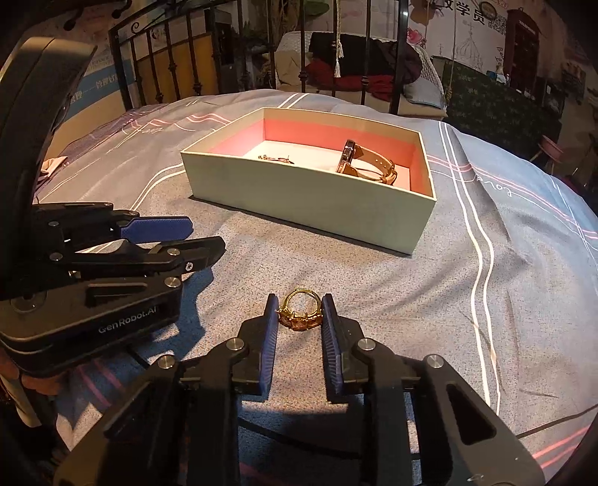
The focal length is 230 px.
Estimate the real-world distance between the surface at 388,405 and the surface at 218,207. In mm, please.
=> 185 mm.
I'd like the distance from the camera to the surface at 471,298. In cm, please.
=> 11.6 cm.
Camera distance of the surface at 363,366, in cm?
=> 6.8 cm.
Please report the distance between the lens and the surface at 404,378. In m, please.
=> 0.060 m.
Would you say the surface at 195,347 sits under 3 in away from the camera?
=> Nope.
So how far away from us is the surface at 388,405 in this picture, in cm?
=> 4.8 cm.
